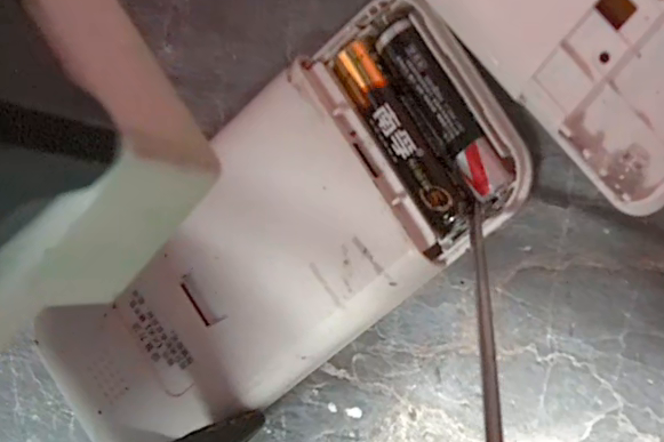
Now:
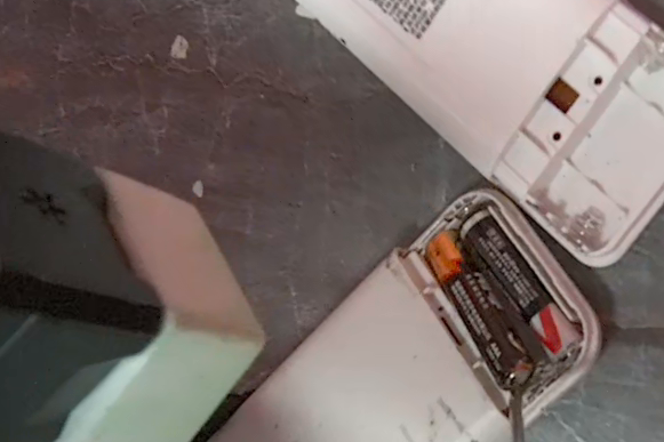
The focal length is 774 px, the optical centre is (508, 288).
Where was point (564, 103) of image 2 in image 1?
[617, 16]
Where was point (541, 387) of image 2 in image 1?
moved
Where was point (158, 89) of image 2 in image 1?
out of view
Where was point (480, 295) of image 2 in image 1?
moved
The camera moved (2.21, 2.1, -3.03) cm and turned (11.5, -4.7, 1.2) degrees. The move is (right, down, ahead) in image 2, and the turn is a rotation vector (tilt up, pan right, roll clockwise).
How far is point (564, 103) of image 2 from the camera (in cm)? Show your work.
In image 1: (617, 16)
Lens distortion: small, but non-square pixels can throw off triangulation
Estimated depth: about 18.9 cm
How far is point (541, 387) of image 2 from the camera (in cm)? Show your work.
In image 1: it moved, so can't triangulate
Estimated depth: about 19.1 cm
